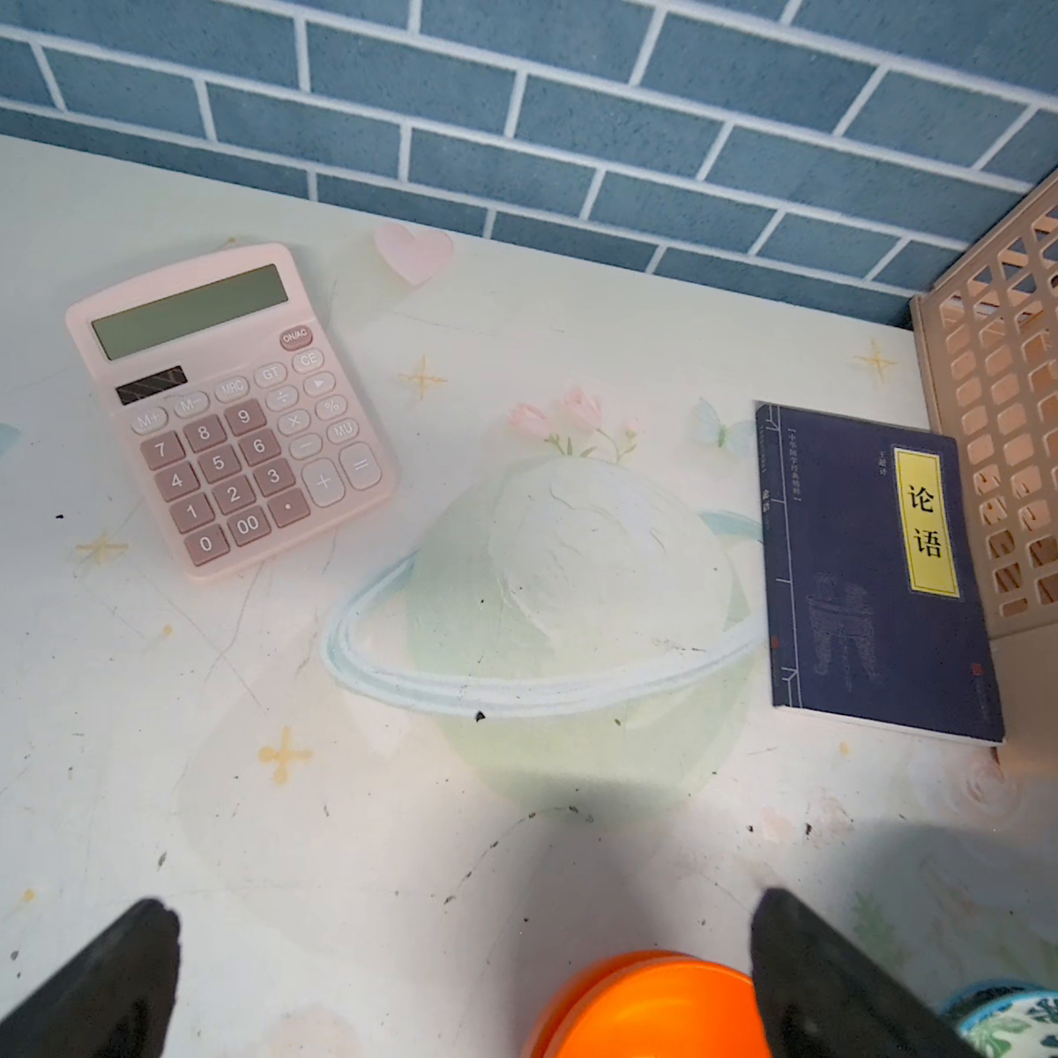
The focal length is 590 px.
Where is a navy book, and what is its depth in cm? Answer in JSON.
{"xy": [876, 619], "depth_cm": 34.4}
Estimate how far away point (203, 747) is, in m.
0.271
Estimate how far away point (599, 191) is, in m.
0.385
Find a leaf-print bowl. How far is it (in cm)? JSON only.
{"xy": [1029, 1023], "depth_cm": 23.0}
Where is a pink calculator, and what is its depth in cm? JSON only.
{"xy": [259, 457], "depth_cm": 30.0}
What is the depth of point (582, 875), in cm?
28.1
